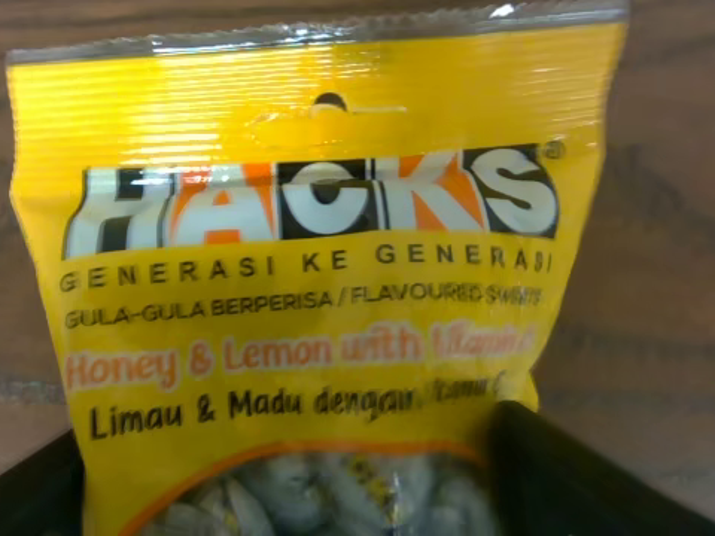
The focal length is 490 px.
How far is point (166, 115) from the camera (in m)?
0.093
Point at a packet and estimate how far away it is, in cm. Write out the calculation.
Position in the image: (303, 188)
Edge pixels: (37, 274), (570, 266)
Apparent size = sqrt((570 - 37)**2 + (274 - 266)**2) = 533 px
Physical size ~ 9.8 cm
Depth = focal length * physical size / apparent size = 490 * 9.8 / 533 = 9.0 cm
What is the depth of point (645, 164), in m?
0.122
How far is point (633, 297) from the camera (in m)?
0.117
